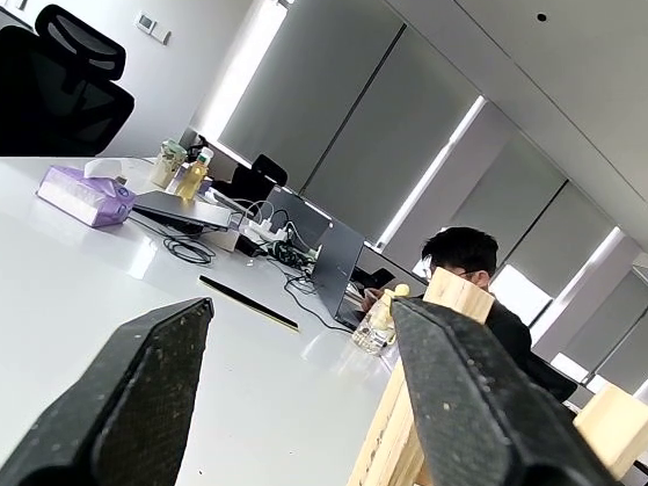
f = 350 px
Of the two, the bottle at (186, 188) and the purple tissue box, the one nearest the camera is the purple tissue box.
The purple tissue box measures 6.9 centimeters across.
A string stretched from the bottle at (186, 188) to the purple tissue box at (99, 202) would measure 61.0 centimeters.
